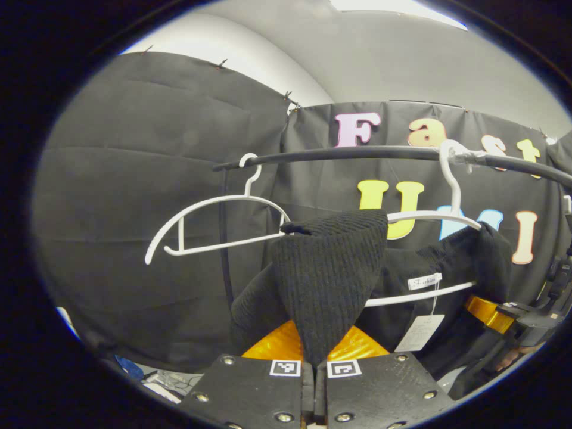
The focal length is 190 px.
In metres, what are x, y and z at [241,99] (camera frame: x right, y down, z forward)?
(-0.303, -0.788, 0.937)

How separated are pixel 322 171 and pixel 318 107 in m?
0.560

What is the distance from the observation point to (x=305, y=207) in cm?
101.2

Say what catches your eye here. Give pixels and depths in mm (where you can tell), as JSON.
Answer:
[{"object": "paper tag", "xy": [419, 333], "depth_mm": 160}, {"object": "dark rail", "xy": [361, 154], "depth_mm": 231}, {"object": "neck label", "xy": [424, 280], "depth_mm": 185}, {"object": "white hanger", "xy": [435, 215]}]

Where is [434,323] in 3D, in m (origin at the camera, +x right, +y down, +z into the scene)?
(0.194, 0.172, 0.156)

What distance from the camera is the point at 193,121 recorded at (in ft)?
2.476

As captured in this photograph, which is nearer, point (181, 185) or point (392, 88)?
point (181, 185)

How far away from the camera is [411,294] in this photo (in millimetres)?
181

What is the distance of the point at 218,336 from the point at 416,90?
134.53 inches

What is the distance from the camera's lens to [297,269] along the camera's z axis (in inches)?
3.85

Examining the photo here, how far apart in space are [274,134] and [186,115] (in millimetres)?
605

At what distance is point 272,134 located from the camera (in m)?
1.135

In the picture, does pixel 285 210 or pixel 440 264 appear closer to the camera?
pixel 440 264

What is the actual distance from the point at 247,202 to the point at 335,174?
0.504 meters

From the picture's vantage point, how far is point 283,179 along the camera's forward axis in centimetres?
109.6

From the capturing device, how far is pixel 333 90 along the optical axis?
6.859 feet

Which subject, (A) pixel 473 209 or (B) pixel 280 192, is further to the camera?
(B) pixel 280 192

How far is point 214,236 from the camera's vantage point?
35.61 inches
